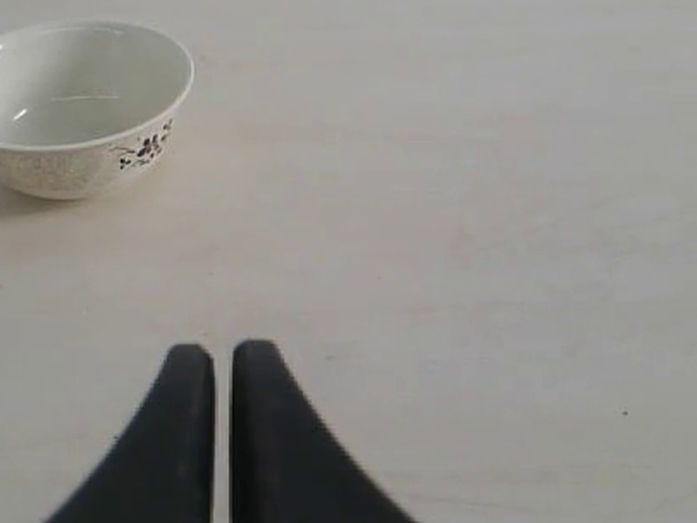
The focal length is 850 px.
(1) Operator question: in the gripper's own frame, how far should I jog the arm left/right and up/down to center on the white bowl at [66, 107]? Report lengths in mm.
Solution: left 85mm, down 57mm
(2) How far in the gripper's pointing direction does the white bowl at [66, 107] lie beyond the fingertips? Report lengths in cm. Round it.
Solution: 36cm
